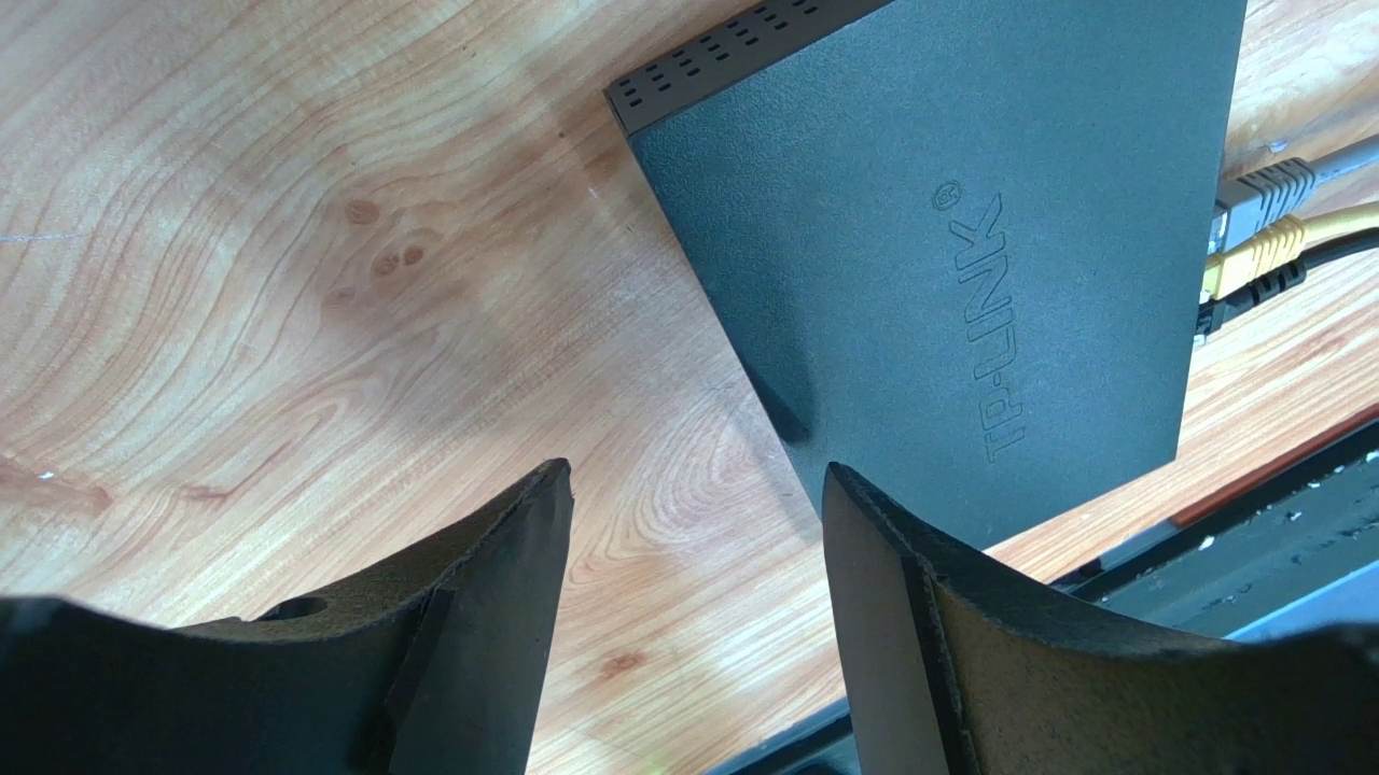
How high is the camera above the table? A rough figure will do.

roughly 124 mm

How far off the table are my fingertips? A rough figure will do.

roughly 27 mm

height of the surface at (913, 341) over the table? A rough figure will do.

roughly 25 mm

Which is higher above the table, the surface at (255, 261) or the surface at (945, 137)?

the surface at (945, 137)

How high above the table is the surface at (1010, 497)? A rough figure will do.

roughly 26 mm

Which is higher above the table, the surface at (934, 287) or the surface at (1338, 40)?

the surface at (934, 287)

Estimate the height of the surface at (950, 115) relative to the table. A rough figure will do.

roughly 25 mm

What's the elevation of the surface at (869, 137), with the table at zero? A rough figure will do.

roughly 24 mm

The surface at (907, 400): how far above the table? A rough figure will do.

roughly 25 mm

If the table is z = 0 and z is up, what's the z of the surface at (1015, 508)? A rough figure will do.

roughly 26 mm

